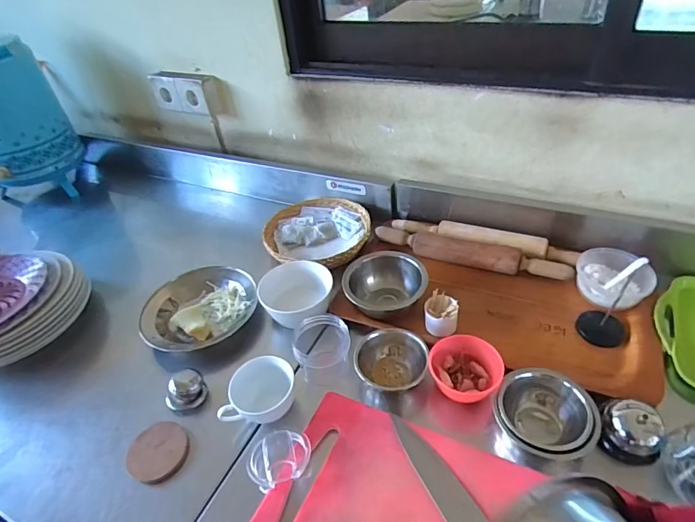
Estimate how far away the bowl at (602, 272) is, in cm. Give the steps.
Edges: (576, 279), (657, 279)
Physical size ≈ 13.9 cm
Size in the image = 657 − 576 = 81 px
Focal length ≈ 430 px
Depth = focal length × physical size ÷ size in the image = 430 × 13.9 ÷ 81 = 73.8 cm
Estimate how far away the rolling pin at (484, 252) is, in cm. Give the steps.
Edges: (378, 238), (575, 273)
Physical size ≈ 37.5 cm
Size in the image = √((575 − 378)² + (273 − 238)²) = 200 px
Depth = focal length × physical size ÷ size in the image = 430 × 37.5 ÷ 200 = 80.6 cm
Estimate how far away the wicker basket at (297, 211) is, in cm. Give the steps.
Edges: (264, 226), (368, 239)
Physical size ≈ 23.8 cm
Size in the image = √((368 − 264)² + (239 − 226)²) = 105 px
Depth = focal length × physical size ÷ size in the image = 430 × 23.8 ÷ 105 = 97.5 cm
